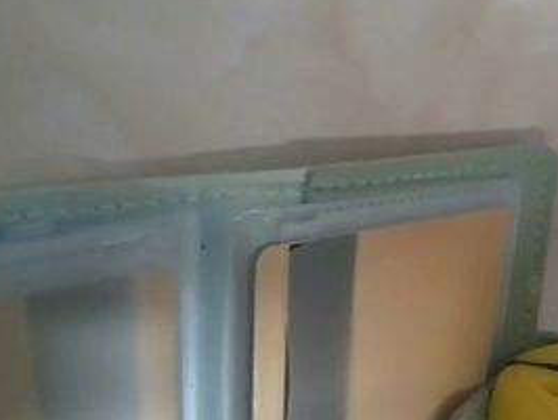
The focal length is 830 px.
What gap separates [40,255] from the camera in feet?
0.363

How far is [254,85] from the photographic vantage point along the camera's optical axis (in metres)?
0.122

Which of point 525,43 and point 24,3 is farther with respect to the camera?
point 525,43

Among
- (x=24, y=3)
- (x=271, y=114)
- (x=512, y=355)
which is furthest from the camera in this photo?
(x=512, y=355)

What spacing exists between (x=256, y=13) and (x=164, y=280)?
4.0cm

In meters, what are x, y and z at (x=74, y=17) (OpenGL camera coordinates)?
(-0.024, 0.023, -0.107)

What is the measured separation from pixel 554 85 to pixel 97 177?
8.9cm

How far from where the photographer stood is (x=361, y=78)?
0.431 feet

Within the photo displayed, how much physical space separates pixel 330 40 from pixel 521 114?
0.151ft

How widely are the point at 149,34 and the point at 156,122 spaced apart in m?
0.011

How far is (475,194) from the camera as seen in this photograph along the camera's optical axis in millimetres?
149

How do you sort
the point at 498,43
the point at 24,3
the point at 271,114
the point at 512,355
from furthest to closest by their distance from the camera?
the point at 512,355 → the point at 498,43 → the point at 271,114 → the point at 24,3

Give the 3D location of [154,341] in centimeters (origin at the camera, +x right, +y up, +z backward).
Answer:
(-1.8, -1.9, -12.2)

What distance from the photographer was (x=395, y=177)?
0.454 feet

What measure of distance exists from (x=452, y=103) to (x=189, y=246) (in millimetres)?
53

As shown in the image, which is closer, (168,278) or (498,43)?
(168,278)

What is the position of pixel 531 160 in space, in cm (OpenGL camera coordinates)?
(4.9, 1.0, -15.6)

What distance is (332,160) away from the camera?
13.3 centimetres

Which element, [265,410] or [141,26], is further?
[265,410]

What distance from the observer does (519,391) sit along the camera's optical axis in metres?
0.147

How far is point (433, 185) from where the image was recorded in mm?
143

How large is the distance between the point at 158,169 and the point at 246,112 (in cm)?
1.5

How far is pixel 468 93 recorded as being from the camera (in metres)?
0.144
